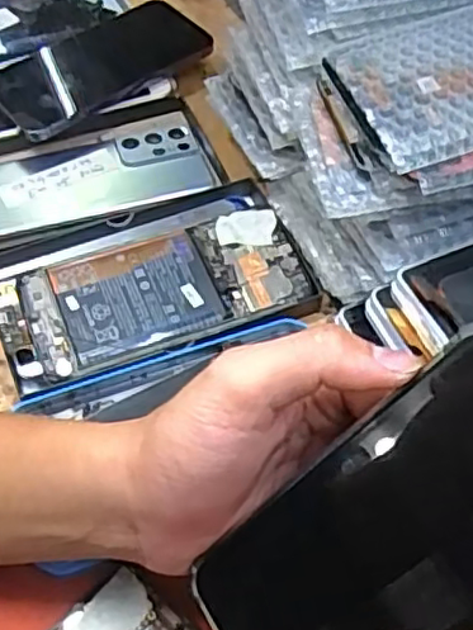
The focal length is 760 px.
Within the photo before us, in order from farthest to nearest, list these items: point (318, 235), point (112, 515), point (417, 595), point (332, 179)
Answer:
point (318, 235)
point (332, 179)
point (112, 515)
point (417, 595)

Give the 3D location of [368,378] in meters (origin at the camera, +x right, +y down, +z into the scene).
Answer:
(0.043, 0.021, 0.252)

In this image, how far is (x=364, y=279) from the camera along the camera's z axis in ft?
1.356

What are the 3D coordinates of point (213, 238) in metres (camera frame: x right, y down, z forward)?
(-0.014, -0.045, 0.453)

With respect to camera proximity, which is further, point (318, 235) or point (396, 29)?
point (318, 235)

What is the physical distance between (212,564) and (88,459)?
6.2cm

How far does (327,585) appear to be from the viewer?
26.6 cm

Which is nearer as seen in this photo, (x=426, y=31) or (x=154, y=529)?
(x=154, y=529)

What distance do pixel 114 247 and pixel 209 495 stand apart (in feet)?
0.734

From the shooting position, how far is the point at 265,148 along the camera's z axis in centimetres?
46.4

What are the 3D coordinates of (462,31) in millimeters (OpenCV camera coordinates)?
(110, -139, 383)

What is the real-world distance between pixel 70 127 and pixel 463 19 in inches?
10.64

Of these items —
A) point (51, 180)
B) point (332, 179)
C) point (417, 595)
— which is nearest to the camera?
point (417, 595)

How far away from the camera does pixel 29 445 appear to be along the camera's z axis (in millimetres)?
295

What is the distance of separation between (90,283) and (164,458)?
7.57 inches

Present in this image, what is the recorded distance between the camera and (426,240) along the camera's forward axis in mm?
396

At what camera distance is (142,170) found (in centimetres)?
51.8

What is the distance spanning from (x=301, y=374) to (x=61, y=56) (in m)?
0.405

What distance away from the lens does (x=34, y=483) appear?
28.9 centimetres

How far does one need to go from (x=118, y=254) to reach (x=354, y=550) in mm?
240

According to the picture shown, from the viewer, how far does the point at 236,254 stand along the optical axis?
45.1cm

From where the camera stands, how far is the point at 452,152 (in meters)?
0.348
